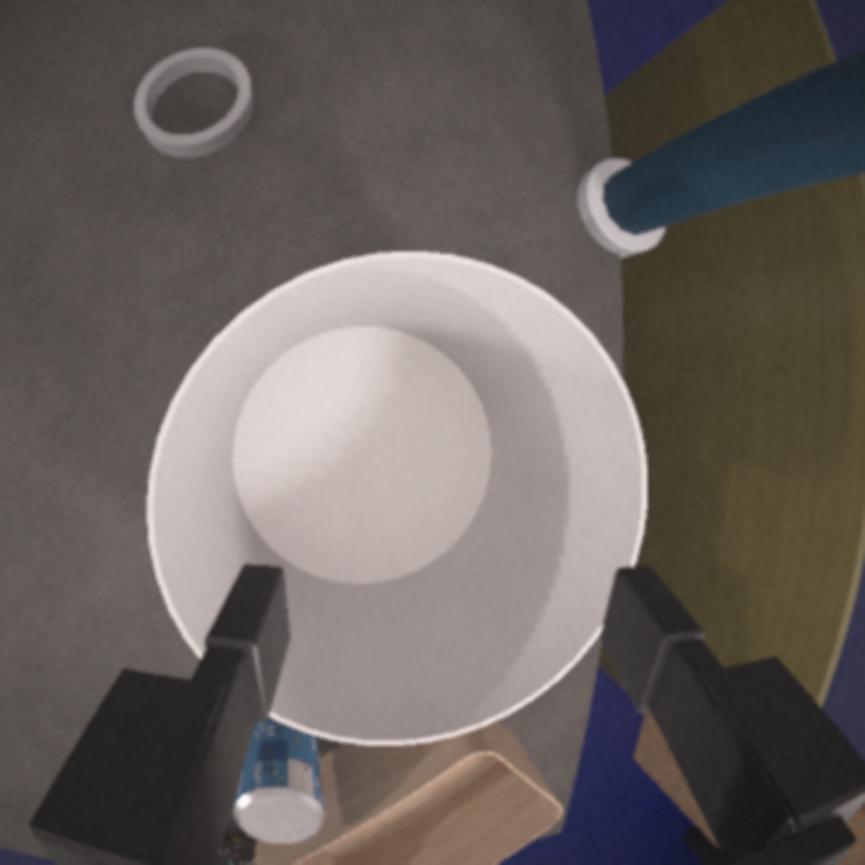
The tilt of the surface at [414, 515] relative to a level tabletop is 0 deg.
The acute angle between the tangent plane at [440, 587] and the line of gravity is 4 deg.
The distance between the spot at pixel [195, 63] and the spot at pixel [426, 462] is 38.4 centimetres.
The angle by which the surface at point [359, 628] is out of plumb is 4 deg.
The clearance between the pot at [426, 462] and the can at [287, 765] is 11.3 centimetres.
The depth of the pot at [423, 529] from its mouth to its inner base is 18.8 centimetres.
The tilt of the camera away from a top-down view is 16 deg.
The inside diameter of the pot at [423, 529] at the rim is 22.7 centimetres.
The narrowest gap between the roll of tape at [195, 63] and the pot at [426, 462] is 17.0 centimetres.
